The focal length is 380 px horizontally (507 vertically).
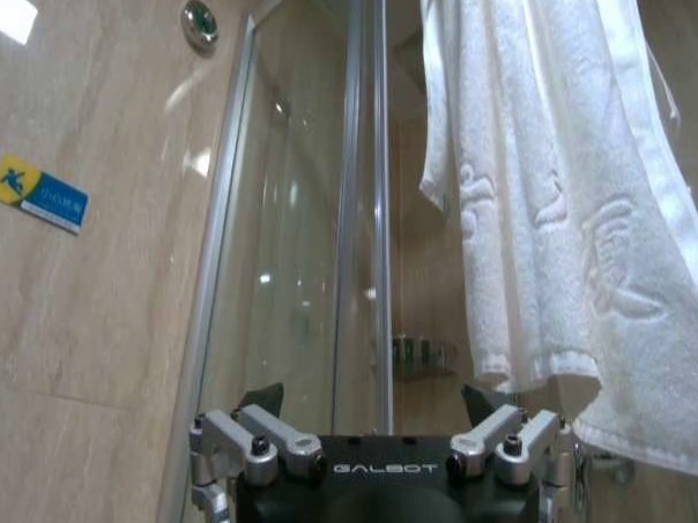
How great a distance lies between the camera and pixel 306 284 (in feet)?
2.12

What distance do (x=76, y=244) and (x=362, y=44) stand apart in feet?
1.94

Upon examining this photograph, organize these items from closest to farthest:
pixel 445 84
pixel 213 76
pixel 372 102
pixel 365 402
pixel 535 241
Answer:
pixel 535 241
pixel 365 402
pixel 445 84
pixel 372 102
pixel 213 76

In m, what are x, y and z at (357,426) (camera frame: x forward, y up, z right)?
(0.497, -0.165, 0.011)

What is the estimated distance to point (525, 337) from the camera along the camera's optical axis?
387mm

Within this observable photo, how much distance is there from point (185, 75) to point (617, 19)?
35.03 inches

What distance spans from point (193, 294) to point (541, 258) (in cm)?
68.6

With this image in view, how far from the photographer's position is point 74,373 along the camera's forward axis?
0.62 meters

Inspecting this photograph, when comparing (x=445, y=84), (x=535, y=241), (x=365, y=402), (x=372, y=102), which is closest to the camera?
(x=535, y=241)

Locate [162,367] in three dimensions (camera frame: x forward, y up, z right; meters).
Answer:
(0.732, -0.156, -0.365)

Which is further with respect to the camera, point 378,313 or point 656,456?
point 378,313

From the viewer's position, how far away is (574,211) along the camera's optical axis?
0.48m

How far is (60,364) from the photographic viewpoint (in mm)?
609

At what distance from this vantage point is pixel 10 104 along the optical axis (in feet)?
2.06

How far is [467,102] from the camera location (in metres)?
0.48

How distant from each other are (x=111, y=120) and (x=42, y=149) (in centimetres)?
13.2

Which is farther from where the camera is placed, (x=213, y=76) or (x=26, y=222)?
(x=213, y=76)

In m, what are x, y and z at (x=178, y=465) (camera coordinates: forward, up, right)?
(0.690, -0.284, -0.316)

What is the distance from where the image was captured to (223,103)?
98.0cm

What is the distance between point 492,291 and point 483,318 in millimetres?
25

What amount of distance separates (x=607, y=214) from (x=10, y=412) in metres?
0.84

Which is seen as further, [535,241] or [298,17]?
[298,17]

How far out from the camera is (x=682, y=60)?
3.784 feet
